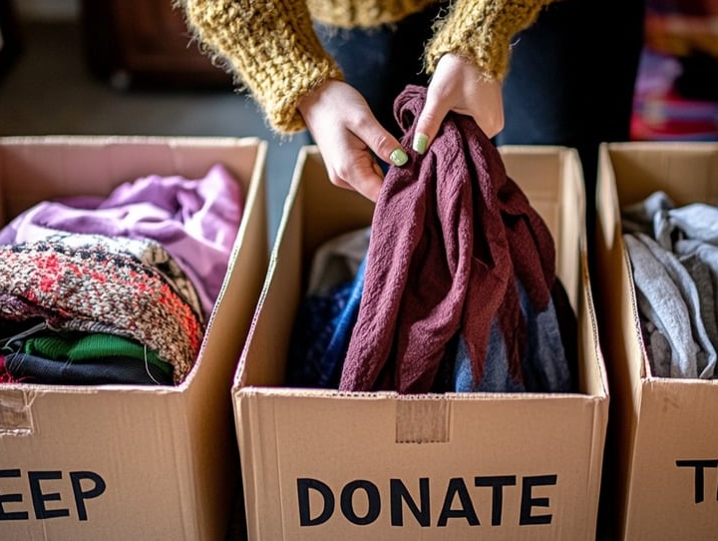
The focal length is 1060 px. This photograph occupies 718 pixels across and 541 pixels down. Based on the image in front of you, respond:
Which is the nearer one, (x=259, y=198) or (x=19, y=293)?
(x=19, y=293)

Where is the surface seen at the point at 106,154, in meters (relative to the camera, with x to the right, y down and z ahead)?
(-0.34, -0.16, 1.44)

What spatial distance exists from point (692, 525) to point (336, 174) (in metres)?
0.51

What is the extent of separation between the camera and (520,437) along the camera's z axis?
1.02 metres

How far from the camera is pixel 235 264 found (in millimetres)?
1183

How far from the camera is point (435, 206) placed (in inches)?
41.4

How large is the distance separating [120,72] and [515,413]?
1545 mm

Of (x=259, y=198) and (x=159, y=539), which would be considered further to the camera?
(x=259, y=198)

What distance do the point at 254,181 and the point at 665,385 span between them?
590mm

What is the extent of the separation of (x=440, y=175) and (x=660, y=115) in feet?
3.82

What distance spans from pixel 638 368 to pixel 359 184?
1.09 feet

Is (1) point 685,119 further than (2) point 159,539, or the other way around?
(1) point 685,119

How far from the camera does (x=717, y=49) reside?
7.28ft

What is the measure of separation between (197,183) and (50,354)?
0.40 metres

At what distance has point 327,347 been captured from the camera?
1253 mm

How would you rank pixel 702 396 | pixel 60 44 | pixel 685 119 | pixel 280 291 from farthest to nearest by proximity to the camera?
pixel 60 44, pixel 685 119, pixel 280 291, pixel 702 396

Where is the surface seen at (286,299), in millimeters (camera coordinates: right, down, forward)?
(-87, 36, 1288)

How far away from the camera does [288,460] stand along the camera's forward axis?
40.9 inches

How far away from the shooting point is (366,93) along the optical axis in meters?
1.33

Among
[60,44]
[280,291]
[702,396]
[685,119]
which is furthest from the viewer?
[60,44]

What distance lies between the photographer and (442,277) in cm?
106

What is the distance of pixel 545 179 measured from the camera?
1.39 meters

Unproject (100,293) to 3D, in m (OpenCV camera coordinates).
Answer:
(-0.27, 0.02, 1.11)
